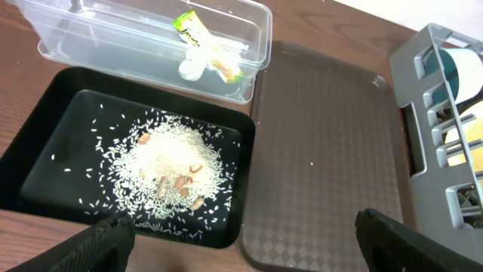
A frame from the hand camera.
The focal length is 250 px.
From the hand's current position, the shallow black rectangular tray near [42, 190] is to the left.
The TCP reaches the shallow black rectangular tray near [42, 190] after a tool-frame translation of 9.3 inches to the left, 4.4 inches down and 6.2 inches forward.
